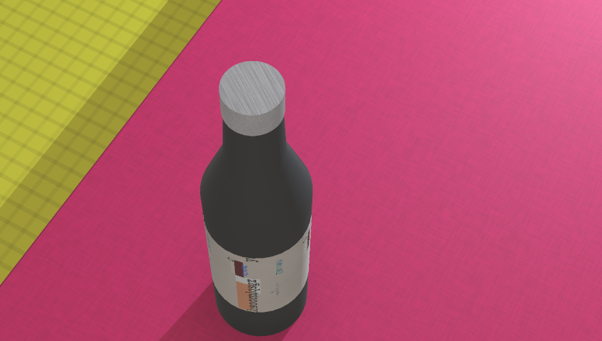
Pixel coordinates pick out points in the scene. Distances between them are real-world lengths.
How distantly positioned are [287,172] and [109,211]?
21.9 centimetres

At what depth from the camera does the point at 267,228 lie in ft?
1.676

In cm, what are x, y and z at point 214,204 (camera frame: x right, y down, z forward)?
(-4.4, 1.7, 51.2)

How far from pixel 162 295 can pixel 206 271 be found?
33 mm

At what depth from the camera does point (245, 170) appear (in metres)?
0.483

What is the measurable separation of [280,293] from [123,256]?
0.132m

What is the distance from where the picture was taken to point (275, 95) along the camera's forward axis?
44.8 centimetres

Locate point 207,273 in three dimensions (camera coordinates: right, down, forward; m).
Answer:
(-0.061, 0.067, 0.655)

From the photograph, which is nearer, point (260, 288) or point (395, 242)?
point (260, 288)

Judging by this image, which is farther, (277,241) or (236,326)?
(236,326)

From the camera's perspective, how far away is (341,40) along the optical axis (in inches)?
29.71

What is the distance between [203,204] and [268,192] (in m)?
0.045

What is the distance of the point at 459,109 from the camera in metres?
0.724

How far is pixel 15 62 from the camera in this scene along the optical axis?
5.418ft

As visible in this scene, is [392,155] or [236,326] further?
[392,155]

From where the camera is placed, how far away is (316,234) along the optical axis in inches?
26.42

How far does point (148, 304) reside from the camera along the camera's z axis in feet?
2.111
